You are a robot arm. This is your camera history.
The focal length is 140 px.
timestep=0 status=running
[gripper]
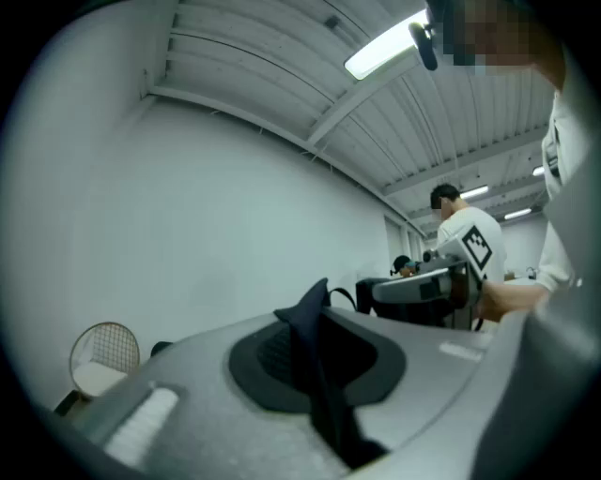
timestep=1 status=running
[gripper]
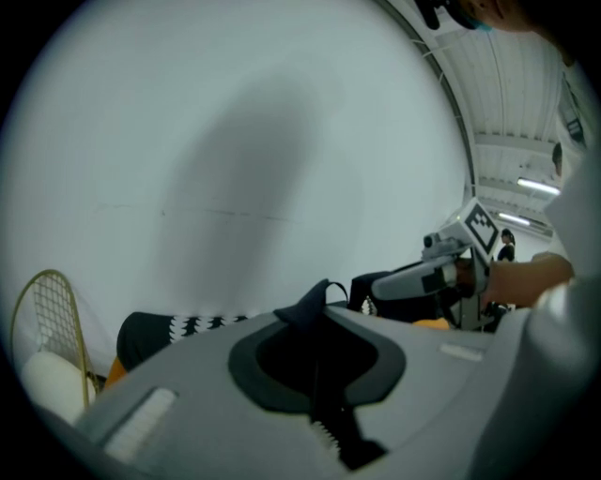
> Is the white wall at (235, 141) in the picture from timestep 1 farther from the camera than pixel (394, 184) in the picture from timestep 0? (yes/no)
no
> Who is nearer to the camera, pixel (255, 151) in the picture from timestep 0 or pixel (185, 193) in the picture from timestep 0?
pixel (185, 193) in the picture from timestep 0
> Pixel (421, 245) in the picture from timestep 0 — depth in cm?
493 cm
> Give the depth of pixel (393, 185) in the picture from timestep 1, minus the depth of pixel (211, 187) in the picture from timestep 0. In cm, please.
-60 cm
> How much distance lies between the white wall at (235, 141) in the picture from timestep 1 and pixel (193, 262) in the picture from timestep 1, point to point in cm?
33 cm
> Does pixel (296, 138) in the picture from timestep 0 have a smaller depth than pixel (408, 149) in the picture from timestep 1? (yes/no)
no
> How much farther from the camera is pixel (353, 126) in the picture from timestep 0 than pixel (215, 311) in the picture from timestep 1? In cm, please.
133 cm
